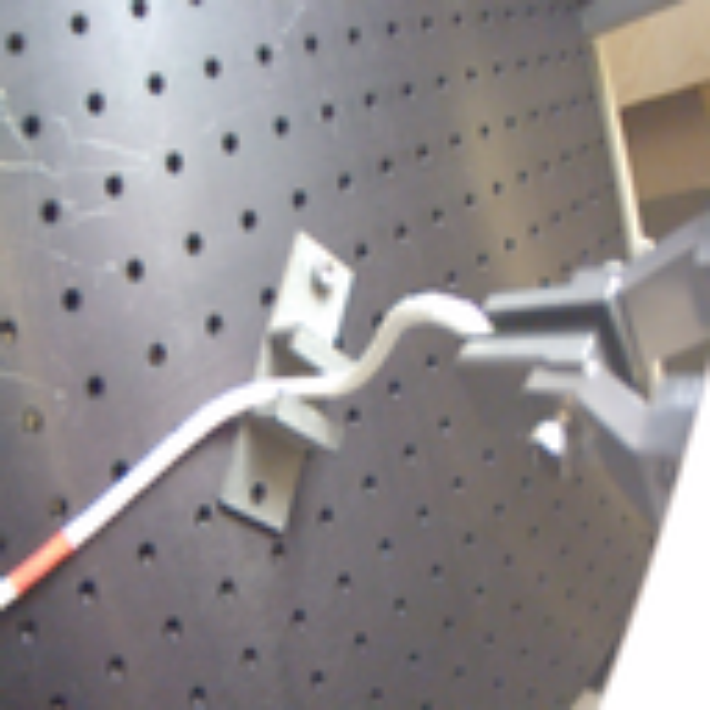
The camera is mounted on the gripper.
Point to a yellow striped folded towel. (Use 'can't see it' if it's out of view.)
can't see it
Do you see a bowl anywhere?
no
distance from the clip near [307, 424] to the point at [185, 640]? (Use 'can't see it' if it's out of view.)
79 mm
